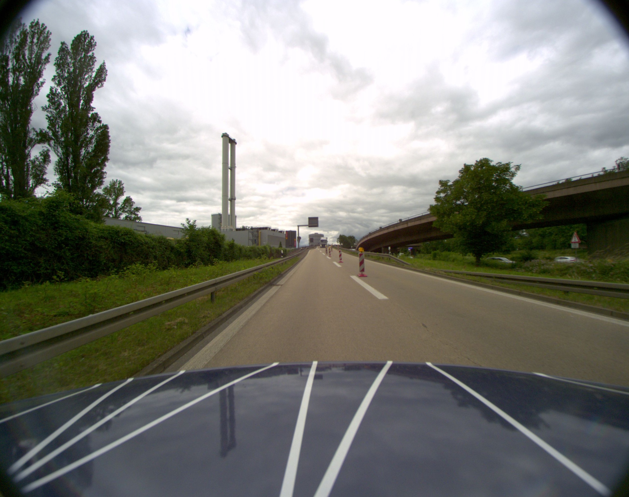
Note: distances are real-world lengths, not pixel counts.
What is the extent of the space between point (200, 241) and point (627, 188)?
115 ft

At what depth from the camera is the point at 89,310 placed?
438cm

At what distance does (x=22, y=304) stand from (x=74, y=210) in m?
4.71

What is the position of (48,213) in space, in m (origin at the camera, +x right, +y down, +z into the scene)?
(-9.31, -1.30, 7.70)

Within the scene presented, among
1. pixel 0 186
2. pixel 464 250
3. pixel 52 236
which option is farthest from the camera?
pixel 0 186

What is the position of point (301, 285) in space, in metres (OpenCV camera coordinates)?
(-0.69, 1.60, 10.35)

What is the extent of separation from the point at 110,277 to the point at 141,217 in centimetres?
8047

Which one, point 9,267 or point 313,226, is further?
point 313,226

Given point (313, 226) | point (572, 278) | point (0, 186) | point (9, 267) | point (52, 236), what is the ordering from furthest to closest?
point (313, 226), point (0, 186), point (572, 278), point (52, 236), point (9, 267)

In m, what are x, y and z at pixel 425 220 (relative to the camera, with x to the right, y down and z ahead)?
(16.33, -4.47, 32.86)

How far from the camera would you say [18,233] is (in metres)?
6.82

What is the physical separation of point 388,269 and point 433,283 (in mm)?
5329

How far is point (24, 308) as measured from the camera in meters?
4.78

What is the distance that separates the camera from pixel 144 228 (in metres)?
56.1

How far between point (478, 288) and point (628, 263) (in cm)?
559

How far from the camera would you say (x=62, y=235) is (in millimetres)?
8101

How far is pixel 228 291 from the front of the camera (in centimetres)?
669

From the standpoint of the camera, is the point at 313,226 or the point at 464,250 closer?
the point at 464,250

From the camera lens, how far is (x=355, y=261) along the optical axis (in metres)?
23.1

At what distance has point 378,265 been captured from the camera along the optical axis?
729 inches

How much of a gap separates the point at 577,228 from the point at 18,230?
2831 inches

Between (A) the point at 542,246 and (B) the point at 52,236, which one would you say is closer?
(B) the point at 52,236

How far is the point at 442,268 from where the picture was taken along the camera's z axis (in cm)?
1344
